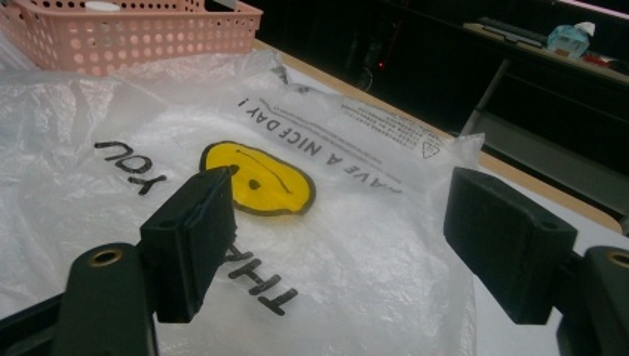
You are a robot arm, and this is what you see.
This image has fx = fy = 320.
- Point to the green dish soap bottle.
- No green dish soap bottle in view.
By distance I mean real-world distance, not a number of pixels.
- What's the length of the vector from the spot at pixel (275,104) to the spot at pixel (392,310)?
- 25.0 cm.
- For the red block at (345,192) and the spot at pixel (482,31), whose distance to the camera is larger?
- Not found.
- Locate the bag with one point.
- (312,215)
